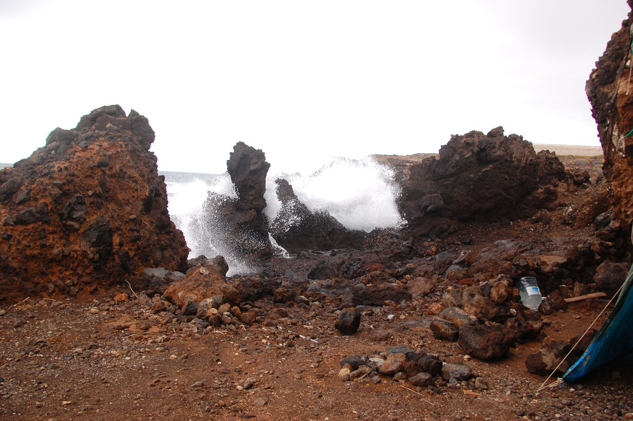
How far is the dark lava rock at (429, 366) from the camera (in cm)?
324.8
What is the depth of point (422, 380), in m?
3.11
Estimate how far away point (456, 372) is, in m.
3.28
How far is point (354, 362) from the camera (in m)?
3.45
